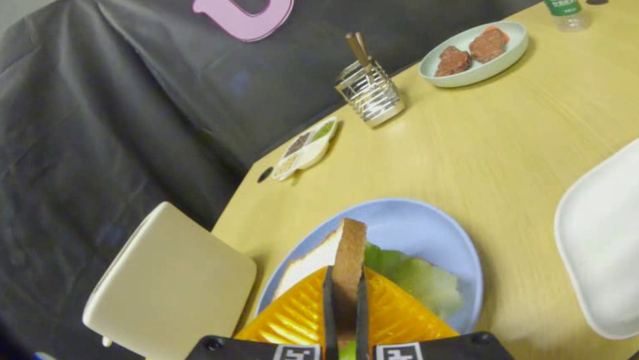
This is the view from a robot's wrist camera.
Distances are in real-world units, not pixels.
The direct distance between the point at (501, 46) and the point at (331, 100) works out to 0.60m.
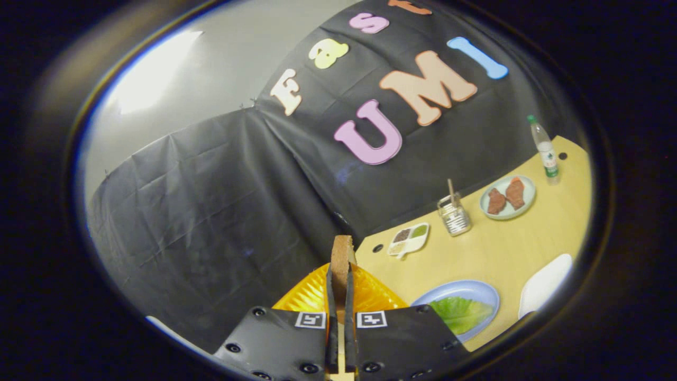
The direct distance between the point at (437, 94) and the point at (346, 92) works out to 0.48m.
